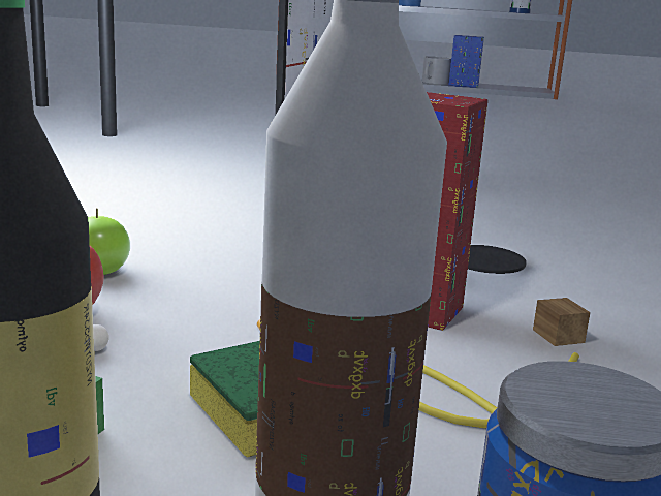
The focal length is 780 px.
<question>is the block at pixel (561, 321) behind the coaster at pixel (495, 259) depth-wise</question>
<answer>nope</answer>
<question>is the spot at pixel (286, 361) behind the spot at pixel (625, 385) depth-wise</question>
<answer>yep</answer>
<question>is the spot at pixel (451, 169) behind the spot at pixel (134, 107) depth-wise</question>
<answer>nope</answer>
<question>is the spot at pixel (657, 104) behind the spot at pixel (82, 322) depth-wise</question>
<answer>yep</answer>
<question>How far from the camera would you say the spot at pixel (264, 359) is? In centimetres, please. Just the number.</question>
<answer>40.1</answer>
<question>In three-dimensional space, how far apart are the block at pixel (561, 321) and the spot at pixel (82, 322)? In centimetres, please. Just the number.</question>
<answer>46.7</answer>
